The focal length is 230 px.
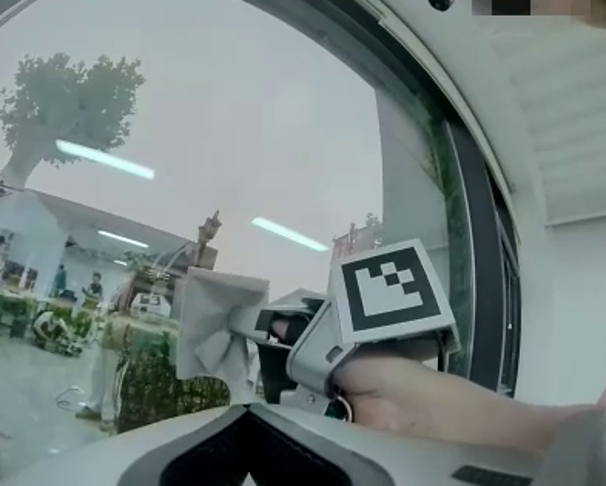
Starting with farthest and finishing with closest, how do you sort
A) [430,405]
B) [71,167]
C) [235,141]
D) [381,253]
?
1. [235,141]
2. [71,167]
3. [381,253]
4. [430,405]

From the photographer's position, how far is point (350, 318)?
0.14 meters

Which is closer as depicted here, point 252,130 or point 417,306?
point 417,306

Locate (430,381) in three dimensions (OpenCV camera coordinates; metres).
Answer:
(0.084, 0.080, 0.125)

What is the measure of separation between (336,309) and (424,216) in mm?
1130

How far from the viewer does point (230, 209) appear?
0.69 meters

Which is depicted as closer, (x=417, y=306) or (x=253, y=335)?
(x=417, y=306)

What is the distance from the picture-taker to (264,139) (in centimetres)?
81.4

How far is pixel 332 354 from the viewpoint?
0.14 meters

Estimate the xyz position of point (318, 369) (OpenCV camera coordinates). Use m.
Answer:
(0.013, 0.078, 0.134)

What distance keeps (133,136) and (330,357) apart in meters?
0.79

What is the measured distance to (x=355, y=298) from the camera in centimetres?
14.9

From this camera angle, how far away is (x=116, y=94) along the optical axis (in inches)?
23.08

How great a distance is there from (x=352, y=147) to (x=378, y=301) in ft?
3.54

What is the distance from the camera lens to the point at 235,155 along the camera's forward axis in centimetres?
73.6

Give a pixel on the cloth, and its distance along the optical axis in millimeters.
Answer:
[212,320], 200 millimeters

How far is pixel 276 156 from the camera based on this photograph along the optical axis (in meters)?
0.83

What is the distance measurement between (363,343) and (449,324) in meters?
0.05
